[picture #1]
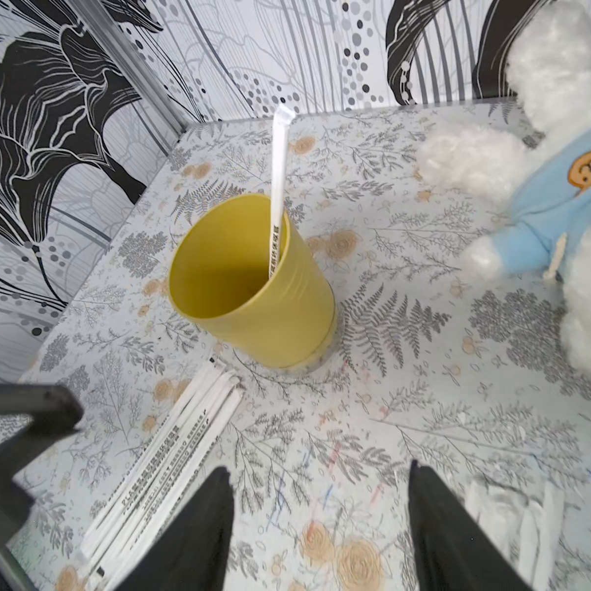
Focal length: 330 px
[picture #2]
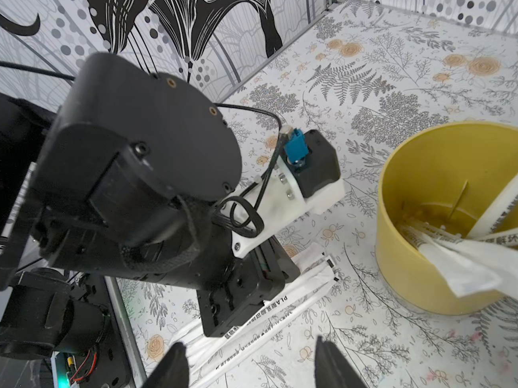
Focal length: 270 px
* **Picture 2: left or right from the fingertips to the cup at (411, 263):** Right.
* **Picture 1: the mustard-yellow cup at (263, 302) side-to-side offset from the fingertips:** 4.4 cm left.
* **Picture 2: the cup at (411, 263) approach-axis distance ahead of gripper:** 8.8 cm.
